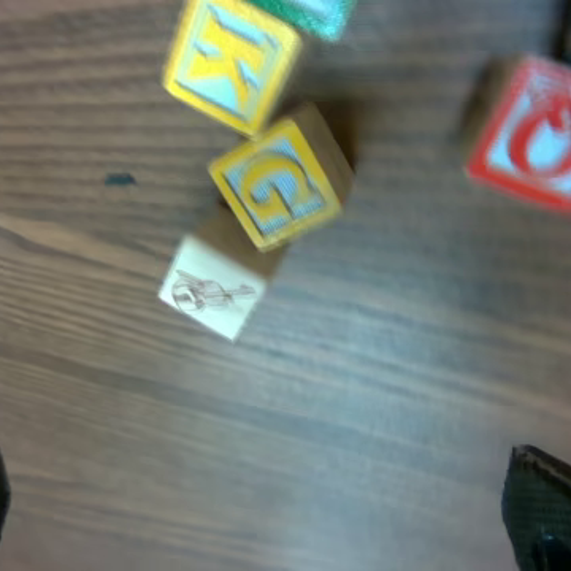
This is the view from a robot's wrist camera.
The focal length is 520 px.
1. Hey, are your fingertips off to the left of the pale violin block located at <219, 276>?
No
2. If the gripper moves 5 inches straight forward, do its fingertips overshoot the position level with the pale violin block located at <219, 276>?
Yes
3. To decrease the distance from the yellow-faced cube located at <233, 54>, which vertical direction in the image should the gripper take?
Up
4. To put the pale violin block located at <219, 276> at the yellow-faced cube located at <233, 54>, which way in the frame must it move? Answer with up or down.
Up
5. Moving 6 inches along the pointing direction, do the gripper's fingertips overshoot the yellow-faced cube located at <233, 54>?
Yes
